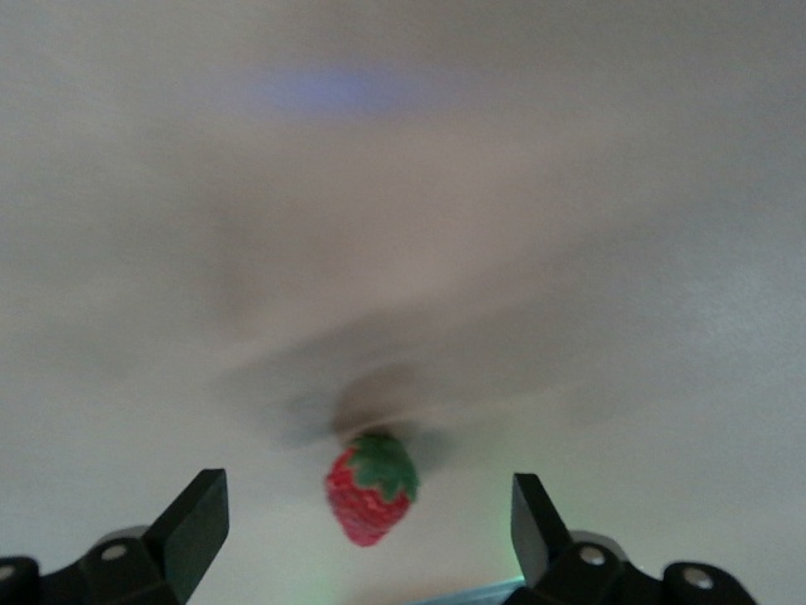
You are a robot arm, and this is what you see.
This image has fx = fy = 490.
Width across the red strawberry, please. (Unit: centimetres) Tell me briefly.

Roughly 3 centimetres.

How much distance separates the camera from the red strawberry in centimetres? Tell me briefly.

17 centimetres.

